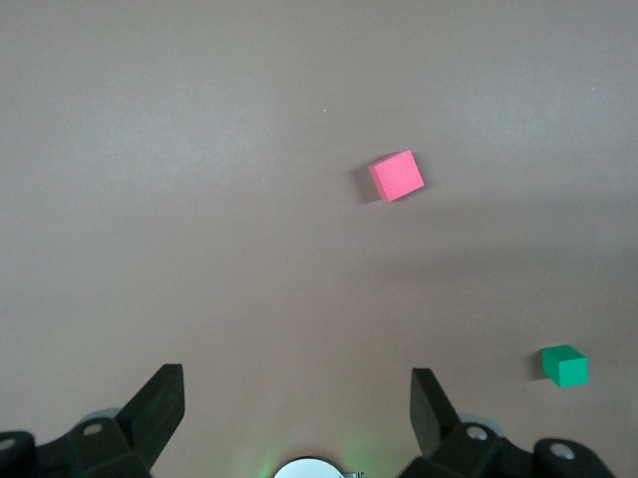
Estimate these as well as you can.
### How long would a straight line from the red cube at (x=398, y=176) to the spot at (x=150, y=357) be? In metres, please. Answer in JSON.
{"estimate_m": 0.532}

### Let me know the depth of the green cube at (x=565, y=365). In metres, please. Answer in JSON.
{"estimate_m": 0.656}

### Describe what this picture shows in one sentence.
A pink cube and a green cube lie on a plain greyish surface, with parts of a black gripper and a white rounded object along the bottom edge.

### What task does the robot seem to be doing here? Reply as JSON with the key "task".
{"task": "getting ready to pick up or move small cubes"}

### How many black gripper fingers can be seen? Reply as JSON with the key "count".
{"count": 2}

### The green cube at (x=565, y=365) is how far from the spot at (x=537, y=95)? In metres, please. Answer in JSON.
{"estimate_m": 0.456}

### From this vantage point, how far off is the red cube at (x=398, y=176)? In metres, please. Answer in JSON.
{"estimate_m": 0.579}

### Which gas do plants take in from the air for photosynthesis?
Carbon dioxide

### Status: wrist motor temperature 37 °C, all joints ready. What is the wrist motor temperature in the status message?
37 °C

